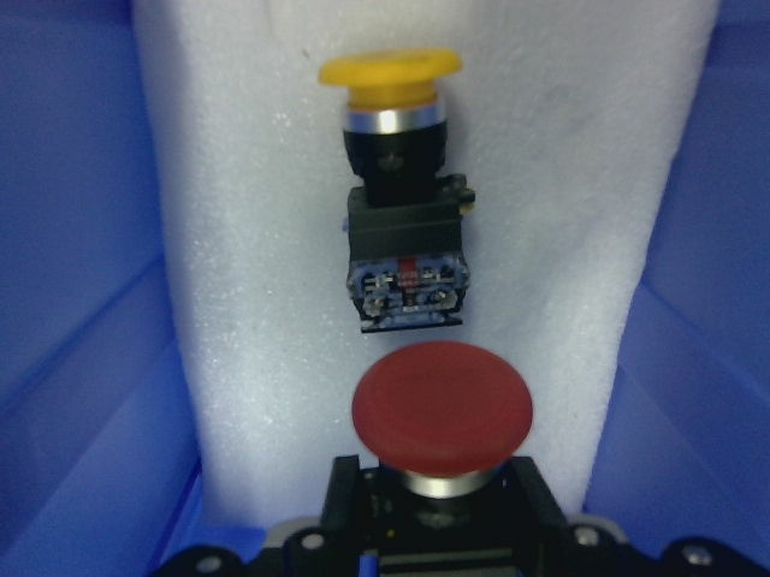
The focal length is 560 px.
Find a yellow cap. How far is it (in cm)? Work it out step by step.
Position in the image: (389, 78)
Edge pixels: (330, 85), (448, 74)
Size in the image = √((448 − 330)² + (85 − 74)²) = 119 px
True size ≈ 3.1 cm
Depth = focal length × true size ÷ size in the image = 560 × 3.1 ÷ 119 = 14.6 cm
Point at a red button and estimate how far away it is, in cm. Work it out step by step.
Position in the image: (442, 409)
Edge pixels: (353, 409), (532, 409)
Size in the image = 532 − 353 = 179 px
True size ≈ 4.4 cm
Depth = focal length × true size ÷ size in the image = 560 × 4.4 ÷ 179 = 13.8 cm
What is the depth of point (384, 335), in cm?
21.1
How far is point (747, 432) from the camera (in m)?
0.146
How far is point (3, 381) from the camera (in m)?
0.122
